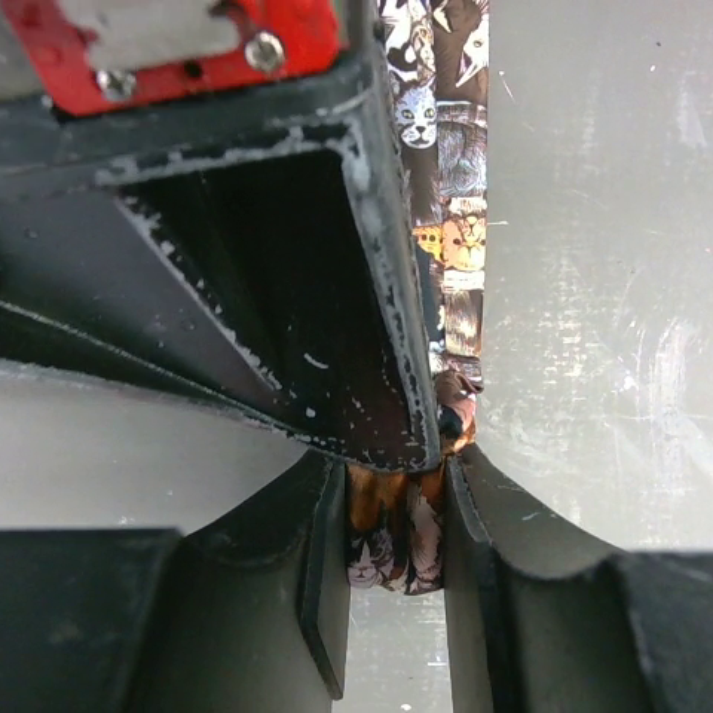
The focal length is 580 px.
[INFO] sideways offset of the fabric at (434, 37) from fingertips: right: 0.8 cm
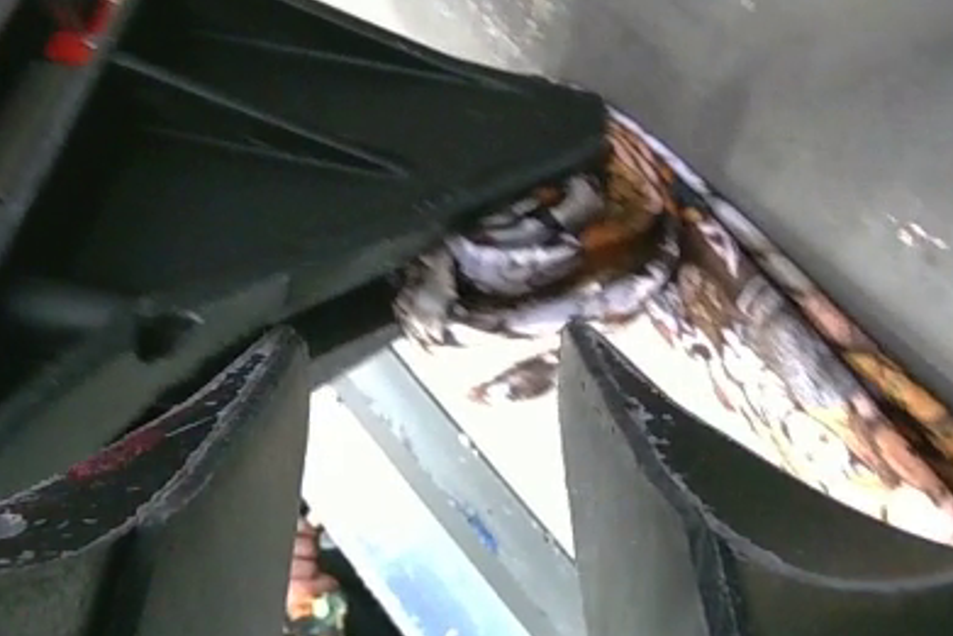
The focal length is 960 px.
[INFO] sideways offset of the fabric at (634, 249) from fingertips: right: 3.3 cm
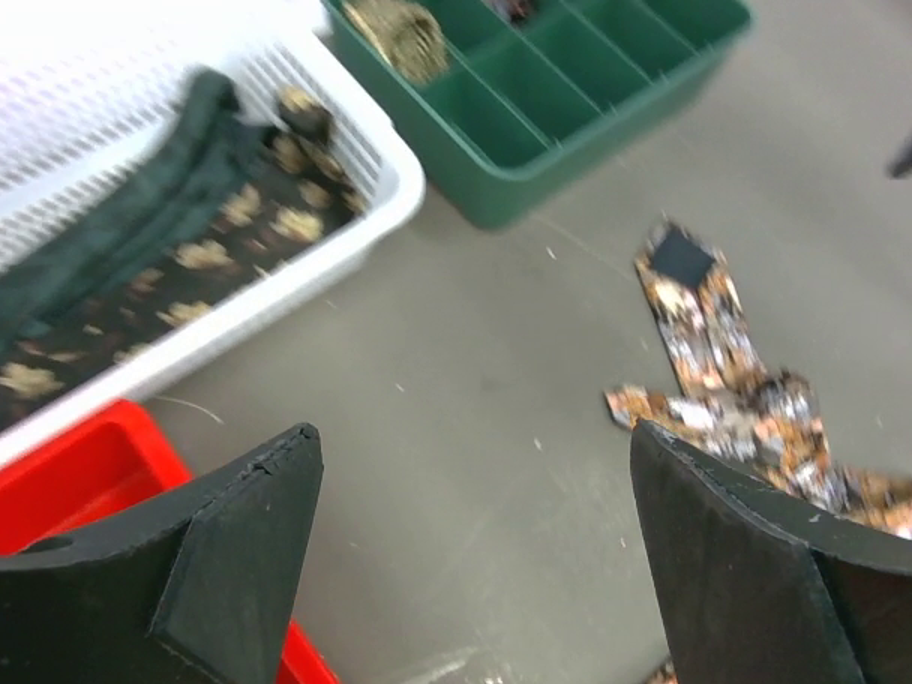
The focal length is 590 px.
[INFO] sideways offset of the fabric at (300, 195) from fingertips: left: 12.9 cm
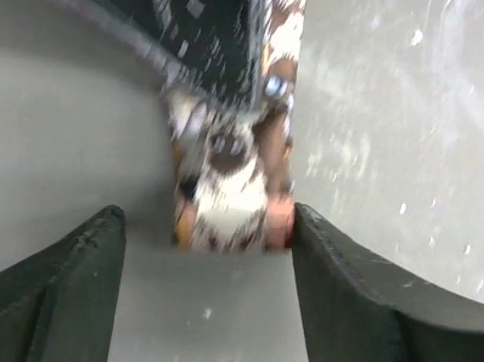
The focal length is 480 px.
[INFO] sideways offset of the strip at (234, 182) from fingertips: right: 0.7 cm
